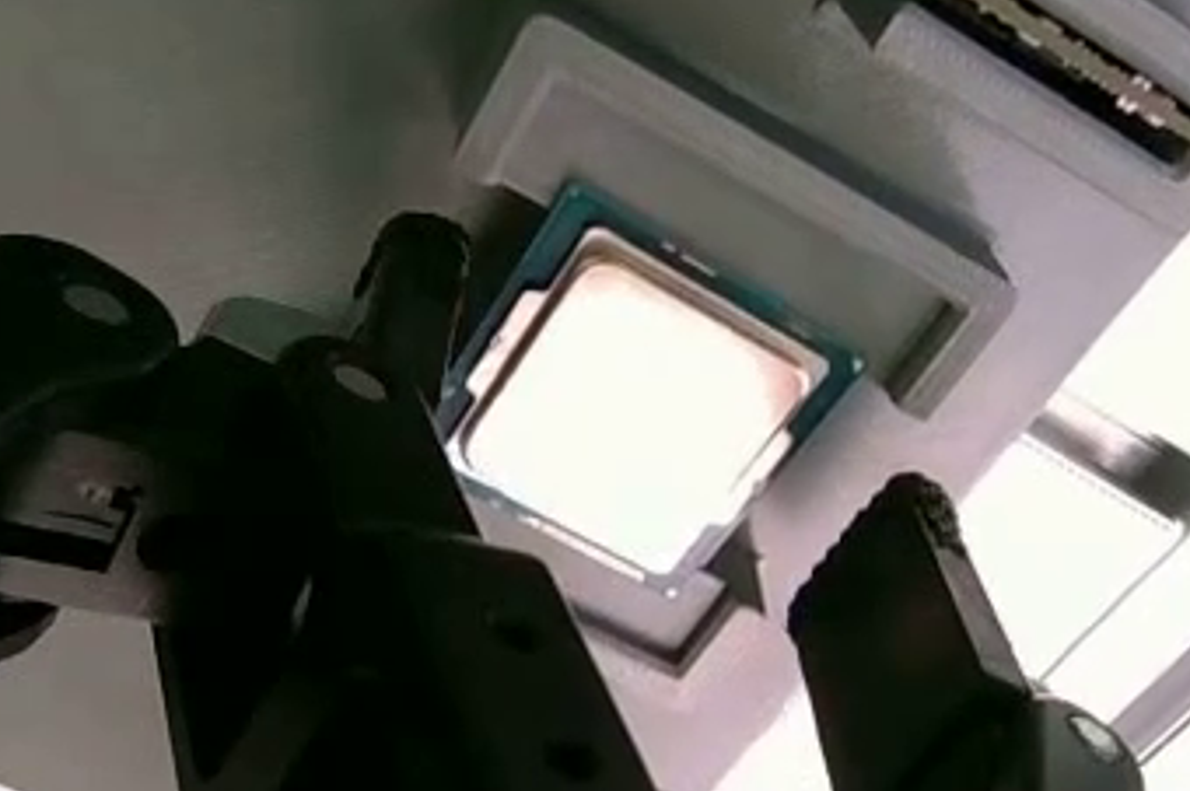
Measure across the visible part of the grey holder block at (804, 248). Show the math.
Physical size ≈ 5.7 cm
Edge pixels: (495, 84), (984, 344)
Size in pixels = √((984 - 495)² + (344 - 84)²) = 554 px
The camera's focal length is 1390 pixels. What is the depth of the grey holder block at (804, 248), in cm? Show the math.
Distance from the camera = focal length × physical size / size in pixels = 1390 × 5.7 / 554 = 14.3 cm
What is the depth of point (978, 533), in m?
0.179
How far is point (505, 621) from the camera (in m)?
0.089
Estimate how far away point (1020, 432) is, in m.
0.164
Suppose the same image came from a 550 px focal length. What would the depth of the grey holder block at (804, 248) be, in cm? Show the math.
Distance from the camera = focal length × physical size / size in pixels = 550 × 5.7 / 554 = 5.7 cm
